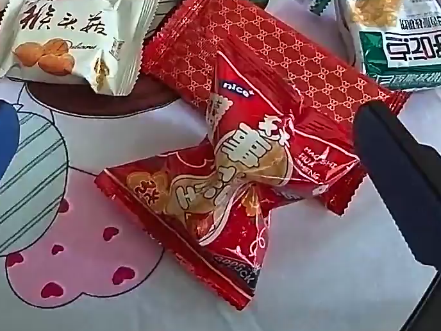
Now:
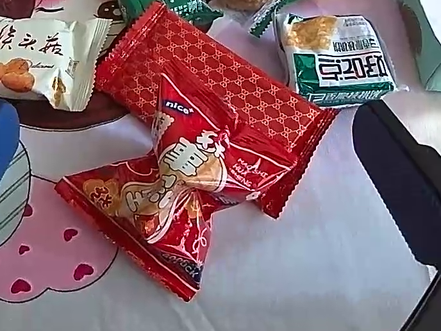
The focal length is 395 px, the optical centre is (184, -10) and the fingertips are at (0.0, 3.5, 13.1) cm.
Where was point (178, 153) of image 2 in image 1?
[238, 141]
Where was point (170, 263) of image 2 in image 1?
[222, 268]
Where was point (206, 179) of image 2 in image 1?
[270, 171]
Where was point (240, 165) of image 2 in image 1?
[307, 155]
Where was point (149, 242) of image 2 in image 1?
[200, 243]
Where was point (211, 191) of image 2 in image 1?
[274, 185]
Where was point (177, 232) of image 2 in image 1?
[233, 232]
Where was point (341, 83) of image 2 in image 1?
[410, 63]
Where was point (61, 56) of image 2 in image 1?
[104, 36]
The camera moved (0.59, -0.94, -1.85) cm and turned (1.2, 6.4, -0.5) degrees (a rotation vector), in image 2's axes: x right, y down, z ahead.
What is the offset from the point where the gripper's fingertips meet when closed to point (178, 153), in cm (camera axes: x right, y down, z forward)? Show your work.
Match in image 1: (238, 141)
Lens distortion: too large to triangulate
Estimated depth ≈ 13.7 cm
Right of the camera ≈ -0.2 cm
Down from the camera ≈ 6.0 cm
Offset = (right, down, depth) − fingertips = (-0.2, 6.0, 13.7) − (0.0, 3.5, 13.1) = (-0.2, 2.5, 0.6) cm
If I closed now, would that point be between the fingertips? no
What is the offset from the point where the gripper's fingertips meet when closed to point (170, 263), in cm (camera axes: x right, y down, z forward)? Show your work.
Match in image 1: (222, 268)
Lens distortion: too large to triangulate
Estimated depth ≈ 13.2 cm
Right of the camera ≈ -0.6 cm
Down from the camera ≈ 11.0 cm
Offset = (right, down, depth) − fingertips = (-0.6, 11.0, 13.2) − (0.0, 3.5, 13.1) = (-0.6, 7.5, 0.1) cm
If I closed now, would that point be between the fingertips? no
